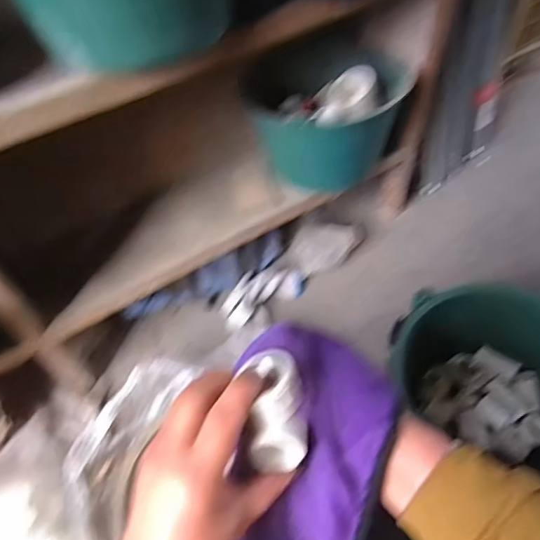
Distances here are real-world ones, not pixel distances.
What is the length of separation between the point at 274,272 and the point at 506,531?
0.684 meters

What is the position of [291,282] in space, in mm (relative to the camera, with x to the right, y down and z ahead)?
(44, 27, 929)

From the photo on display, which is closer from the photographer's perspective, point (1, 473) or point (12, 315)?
point (12, 315)

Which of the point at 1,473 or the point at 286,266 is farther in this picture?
the point at 286,266

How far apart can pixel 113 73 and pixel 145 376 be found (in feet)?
1.603

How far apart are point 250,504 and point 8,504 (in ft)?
1.820

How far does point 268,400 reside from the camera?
10.68 inches

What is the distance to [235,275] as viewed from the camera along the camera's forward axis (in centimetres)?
92.0

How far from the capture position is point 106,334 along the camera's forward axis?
2.780 feet

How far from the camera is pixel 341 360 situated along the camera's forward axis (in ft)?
1.008

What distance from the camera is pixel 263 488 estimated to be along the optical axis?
0.271 meters

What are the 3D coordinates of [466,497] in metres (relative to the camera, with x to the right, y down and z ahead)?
(0.115, 0.133, 0.266)

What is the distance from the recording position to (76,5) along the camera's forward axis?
1.329 ft

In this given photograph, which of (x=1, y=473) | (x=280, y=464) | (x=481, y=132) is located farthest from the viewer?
(x=481, y=132)

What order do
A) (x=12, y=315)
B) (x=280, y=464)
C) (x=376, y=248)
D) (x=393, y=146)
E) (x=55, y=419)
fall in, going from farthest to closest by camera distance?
(x=376, y=248)
(x=393, y=146)
(x=55, y=419)
(x=12, y=315)
(x=280, y=464)

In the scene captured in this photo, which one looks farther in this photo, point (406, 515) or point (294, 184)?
point (294, 184)

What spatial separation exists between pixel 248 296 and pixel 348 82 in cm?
42.2

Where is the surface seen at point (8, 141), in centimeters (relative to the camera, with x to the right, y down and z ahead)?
(-26.7, -13.1, 46.0)

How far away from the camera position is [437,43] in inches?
28.99

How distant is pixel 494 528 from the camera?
10.14 inches

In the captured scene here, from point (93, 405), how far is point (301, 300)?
0.440 meters

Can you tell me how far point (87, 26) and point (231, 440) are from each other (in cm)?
38.7

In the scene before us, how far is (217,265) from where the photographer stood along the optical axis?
2.936 feet
